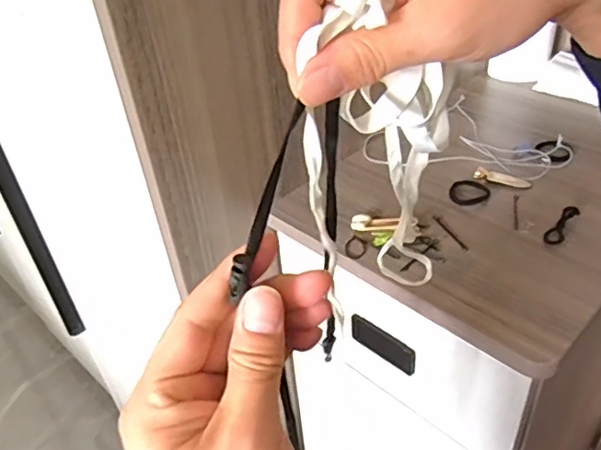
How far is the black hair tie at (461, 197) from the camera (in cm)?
56.8
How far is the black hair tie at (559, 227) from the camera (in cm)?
52.0
